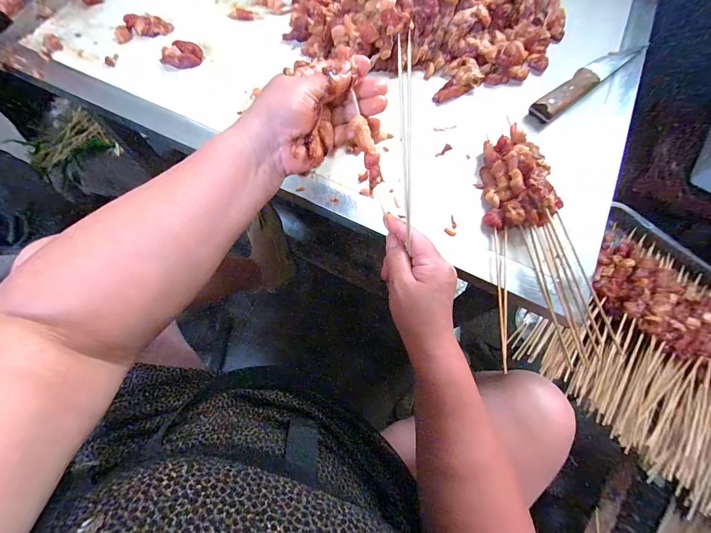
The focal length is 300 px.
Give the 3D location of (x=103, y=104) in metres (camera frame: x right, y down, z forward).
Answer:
(-0.335, -0.216, 0.405)

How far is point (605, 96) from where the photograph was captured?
43.7cm

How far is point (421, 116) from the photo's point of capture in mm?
407

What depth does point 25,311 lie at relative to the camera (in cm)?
18.0

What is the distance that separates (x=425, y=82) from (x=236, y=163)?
0.330 m

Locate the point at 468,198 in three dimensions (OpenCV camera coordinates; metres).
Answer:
(0.141, -0.085, 0.377)

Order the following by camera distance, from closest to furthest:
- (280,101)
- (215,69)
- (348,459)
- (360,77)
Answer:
(280,101) < (360,77) < (348,459) < (215,69)

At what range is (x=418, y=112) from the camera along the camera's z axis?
0.408 m

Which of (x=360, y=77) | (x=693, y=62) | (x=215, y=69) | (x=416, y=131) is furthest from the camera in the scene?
(x=693, y=62)

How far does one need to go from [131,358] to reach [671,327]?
67.2cm

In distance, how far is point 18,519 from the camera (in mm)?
153

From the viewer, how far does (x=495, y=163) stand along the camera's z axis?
0.366 m

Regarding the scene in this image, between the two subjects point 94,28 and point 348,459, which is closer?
point 348,459

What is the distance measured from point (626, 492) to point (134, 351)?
73.0cm

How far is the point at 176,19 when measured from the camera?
464 mm

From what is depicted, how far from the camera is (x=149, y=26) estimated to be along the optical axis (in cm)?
44.5

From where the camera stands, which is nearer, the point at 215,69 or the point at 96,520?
the point at 96,520

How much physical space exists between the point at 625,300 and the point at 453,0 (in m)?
0.506

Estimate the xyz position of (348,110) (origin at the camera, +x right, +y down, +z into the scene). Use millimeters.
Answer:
(-7, -157, 306)

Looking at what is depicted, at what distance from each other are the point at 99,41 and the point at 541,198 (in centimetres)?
64.0

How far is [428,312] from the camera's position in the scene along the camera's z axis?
0.904ft

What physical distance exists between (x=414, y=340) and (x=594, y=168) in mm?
351

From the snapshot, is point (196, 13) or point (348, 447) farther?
point (196, 13)
